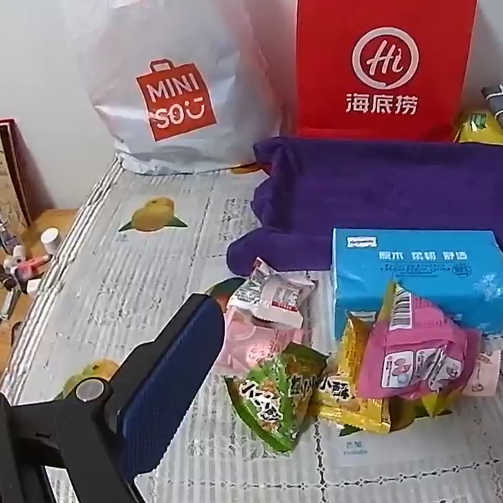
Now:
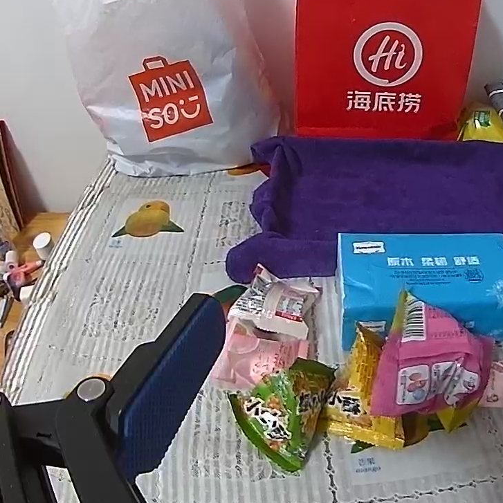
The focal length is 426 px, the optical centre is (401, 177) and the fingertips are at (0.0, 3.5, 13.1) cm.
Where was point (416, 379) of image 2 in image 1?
[400, 364]
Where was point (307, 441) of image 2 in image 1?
[298, 423]
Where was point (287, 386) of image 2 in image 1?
[280, 369]
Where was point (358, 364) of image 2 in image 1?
[348, 350]
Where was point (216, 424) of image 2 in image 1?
[213, 407]
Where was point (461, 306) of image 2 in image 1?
[448, 298]
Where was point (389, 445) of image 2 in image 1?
[376, 429]
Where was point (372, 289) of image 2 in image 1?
[364, 281]
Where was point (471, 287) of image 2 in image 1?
[459, 281]
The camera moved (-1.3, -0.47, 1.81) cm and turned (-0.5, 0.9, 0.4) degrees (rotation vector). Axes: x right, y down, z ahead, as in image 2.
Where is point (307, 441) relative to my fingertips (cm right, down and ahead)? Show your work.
Match in image 1: (298, 423)
Lens distortion: too large to triangulate
Estimated depth ≈ 24.2 cm
Right of the camera ≈ -6.3 cm
Down from the camera ≈ 17.7 cm
From the fingertips = (right, down, depth) − fingertips = (-6.3, 17.7, 24.2) − (0.0, 3.5, 13.1) = (-6.3, 14.2, 11.1) cm
Would closing now pinch that exact spot? no
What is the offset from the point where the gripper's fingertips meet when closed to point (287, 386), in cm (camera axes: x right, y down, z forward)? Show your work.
Match in image 1: (280, 369)
Lens distortion: too large to triangulate
Estimated depth ≈ 23.6 cm
Right of the camera ≈ -7.1 cm
Down from the camera ≈ 13.1 cm
From the fingertips = (right, down, depth) − fingertips = (-7.1, 13.1, 23.6) − (0.0, 3.5, 13.1) = (-7.1, 9.6, 10.5) cm
Would closing now pinch that exact spot? no
